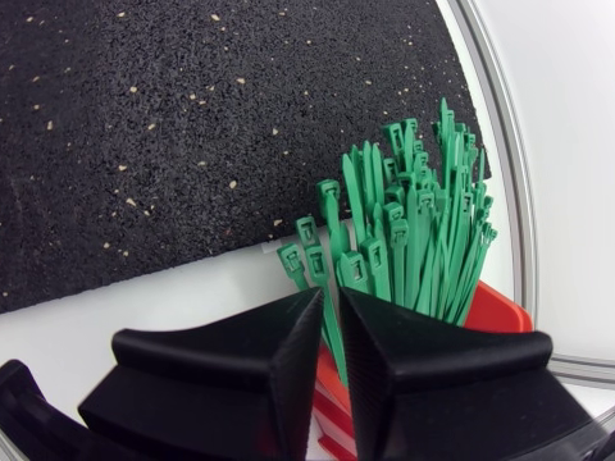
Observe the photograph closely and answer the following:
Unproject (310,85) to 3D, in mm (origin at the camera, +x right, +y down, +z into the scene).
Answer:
(1, -110, 201)

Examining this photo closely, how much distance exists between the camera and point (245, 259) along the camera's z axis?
0.619 feet

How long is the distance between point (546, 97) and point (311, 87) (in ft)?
1.305

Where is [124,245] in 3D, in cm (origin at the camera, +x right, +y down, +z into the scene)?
(-10.5, 1.0, 14.3)

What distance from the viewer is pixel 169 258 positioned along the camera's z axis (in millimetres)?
157

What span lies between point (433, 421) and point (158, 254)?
161 mm

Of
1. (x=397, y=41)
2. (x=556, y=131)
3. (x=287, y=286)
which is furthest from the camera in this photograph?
(x=556, y=131)

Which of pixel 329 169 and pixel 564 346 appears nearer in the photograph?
pixel 329 169

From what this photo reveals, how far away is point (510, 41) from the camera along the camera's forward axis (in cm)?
32.1

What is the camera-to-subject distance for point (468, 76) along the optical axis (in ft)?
1.130

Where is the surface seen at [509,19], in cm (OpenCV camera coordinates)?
(33.2, -35.6, 30.4)

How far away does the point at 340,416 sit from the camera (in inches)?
5.97

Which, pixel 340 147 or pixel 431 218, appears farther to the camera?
pixel 340 147

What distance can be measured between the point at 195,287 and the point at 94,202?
0.082 metres

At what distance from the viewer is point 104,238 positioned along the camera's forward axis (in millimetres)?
137

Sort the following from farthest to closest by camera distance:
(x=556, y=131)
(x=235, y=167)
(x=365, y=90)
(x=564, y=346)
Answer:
(x=564, y=346), (x=556, y=131), (x=365, y=90), (x=235, y=167)

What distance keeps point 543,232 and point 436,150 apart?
0.297 meters

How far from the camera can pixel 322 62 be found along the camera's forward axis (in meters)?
0.206

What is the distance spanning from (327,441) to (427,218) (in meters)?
0.211

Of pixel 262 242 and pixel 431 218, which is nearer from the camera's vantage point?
pixel 431 218

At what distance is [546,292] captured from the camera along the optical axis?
381mm

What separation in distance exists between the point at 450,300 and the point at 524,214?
1.052 ft

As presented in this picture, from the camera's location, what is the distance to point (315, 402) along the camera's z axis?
0.175 m
